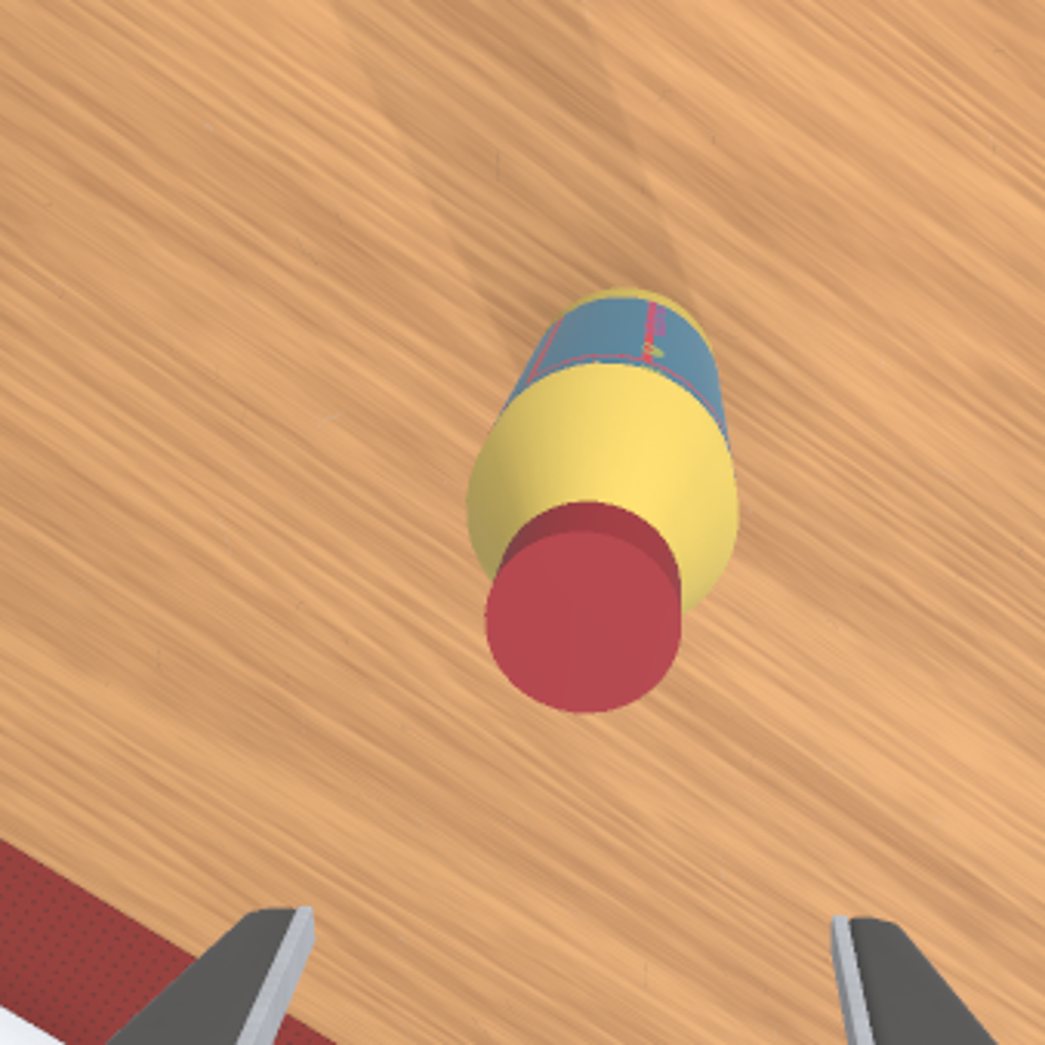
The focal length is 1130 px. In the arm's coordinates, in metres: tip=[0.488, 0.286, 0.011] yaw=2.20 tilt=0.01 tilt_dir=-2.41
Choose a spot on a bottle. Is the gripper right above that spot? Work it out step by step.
Bottle: at (599, 491)
Where the gripper would land: (605, 642)
Offset right in the image ~ -0.002 m
Offset up in the image ~ 0.018 m
Image right, in the arm's axes = (cos(yaw), sin(yaw)) = (cos(2.20), sin(2.20)) = (-0.589, 0.808)
Image up, in the arm's axes = (-sin(yaw), cos(yaw)) = (-0.808, -0.589)
Move = offset right * image right + offset up * image up = -0.002 * (-0.589, 0.808) + 0.018 * (-0.808, -0.589) = (-0.013, -0.012) m
Goal = tip + move = (0.488, 0.286) + (-0.013, -0.012) = (0.475, 0.274) m
Length of the move = sqrt((-0.013)**2 + (-0.012)**2) = 0.018 m
Lined up (within 0.02 m)? 0.018 < 0.02, so yes
